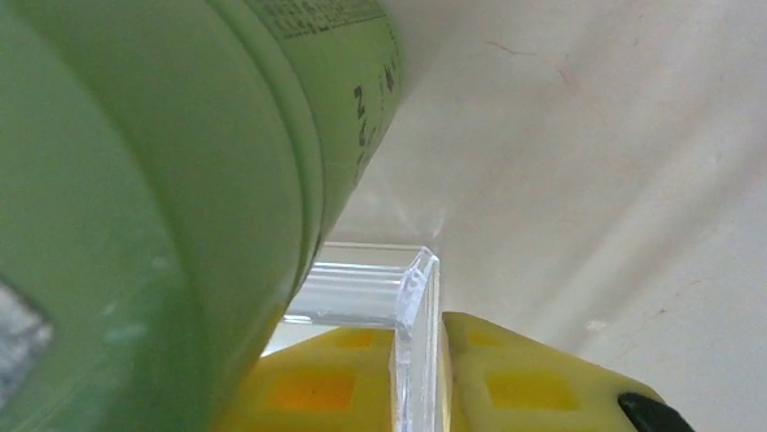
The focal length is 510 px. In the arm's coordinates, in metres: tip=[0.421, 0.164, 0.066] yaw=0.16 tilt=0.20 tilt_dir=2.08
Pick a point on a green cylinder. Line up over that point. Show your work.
Green cylinder: pixel (156, 169)
Where the gripper would land: (432, 230)
Offset right in the image ≈ -0.018 m
Offset up in the image ≈ 0.046 m
Image right, in the arm's axes = (cos(yaw), sin(yaw)) = (cos(0.16), sin(0.16)) = (0.987, 0.159)
Image up, in the arm's axes = (-sin(yaw), cos(yaw)) = (-0.159, 0.987)
Move = offset right × image right + offset up × image up = -0.018 × (0.987, 0.159) + 0.046 × (-0.159, 0.987) = (-0.025, 0.043) m
New position = tip + move = (0.421, 0.164) + (-0.025, 0.043) = (0.396, 0.207) m
Length of the move = √((-0.025)² + 0.043²) = 0.050 m
Lined up before the move (within 0.02 m)? 0.050 ≥ 0.02, so no
